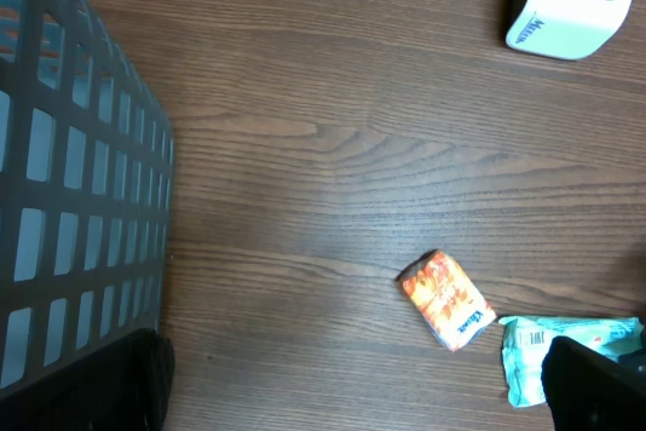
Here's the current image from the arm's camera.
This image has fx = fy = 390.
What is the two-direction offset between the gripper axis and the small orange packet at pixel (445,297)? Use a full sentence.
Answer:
The alignment correction needed for the small orange packet at pixel (445,297) in the gripper's own frame is 3.1 in to the right and 5.5 in down.
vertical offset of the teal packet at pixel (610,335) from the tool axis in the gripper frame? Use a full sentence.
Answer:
The up/down offset of the teal packet at pixel (610,335) from the tool axis, in the end effector's frame, is 7.0 in down.
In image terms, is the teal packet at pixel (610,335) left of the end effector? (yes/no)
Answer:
no
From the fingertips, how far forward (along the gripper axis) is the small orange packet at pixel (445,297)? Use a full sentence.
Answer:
The approach-axis offset between the TCP and the small orange packet at pixel (445,297) is 7.9 in.
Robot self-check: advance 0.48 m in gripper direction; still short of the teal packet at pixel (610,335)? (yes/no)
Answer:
no
